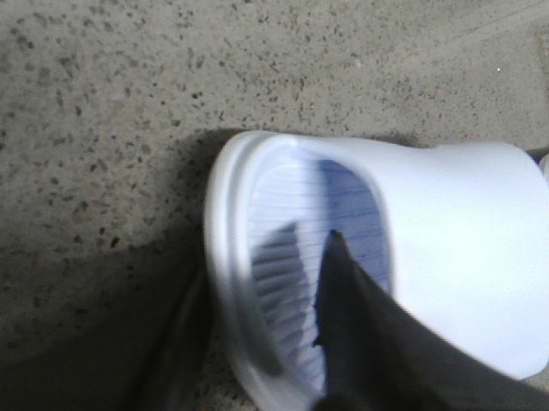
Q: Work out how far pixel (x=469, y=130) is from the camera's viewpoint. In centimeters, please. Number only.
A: 26.2
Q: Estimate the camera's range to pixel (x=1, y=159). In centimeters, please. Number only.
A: 10.2
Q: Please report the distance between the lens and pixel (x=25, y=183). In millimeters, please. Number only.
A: 105
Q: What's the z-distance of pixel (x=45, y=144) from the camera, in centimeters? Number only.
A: 10.9
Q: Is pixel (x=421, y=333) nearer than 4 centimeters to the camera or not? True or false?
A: false
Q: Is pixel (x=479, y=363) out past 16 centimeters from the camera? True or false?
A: false
